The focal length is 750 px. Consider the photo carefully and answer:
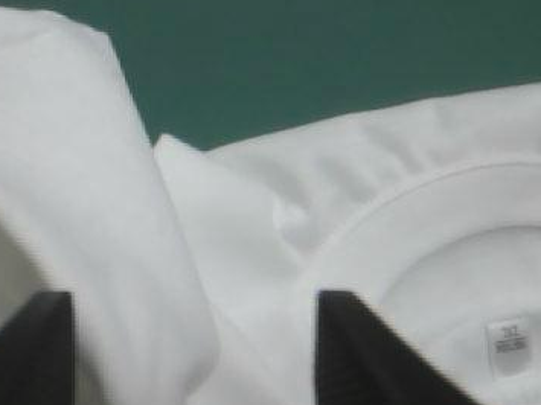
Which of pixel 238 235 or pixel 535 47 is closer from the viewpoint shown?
pixel 238 235

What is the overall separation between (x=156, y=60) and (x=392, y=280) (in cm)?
10.3

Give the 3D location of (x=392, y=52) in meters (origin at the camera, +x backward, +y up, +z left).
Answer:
(-0.279, 0.055, -0.044)

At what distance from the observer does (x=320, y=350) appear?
0.374 feet

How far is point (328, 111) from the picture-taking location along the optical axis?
0.260 m

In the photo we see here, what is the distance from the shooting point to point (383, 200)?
240 millimetres

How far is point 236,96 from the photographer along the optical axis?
0.251 m

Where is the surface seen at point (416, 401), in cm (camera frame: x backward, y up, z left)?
(-8.8, -2.2, -1.6)

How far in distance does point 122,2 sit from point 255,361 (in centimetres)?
12.8

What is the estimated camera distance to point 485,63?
0.953ft

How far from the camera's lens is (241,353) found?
0.206 m

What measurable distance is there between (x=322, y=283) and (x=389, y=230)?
0.095 ft

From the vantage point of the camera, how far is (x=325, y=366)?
11.1 centimetres

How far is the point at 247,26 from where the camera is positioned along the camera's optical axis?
0.263 m

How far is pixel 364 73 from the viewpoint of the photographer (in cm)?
27.1

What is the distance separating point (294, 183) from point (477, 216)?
0.198 ft

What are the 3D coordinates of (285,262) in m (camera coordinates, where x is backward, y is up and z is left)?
(-0.224, -0.018, -0.004)

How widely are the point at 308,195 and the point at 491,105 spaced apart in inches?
3.02

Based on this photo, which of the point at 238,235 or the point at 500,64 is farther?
the point at 500,64

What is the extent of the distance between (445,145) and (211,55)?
83 mm
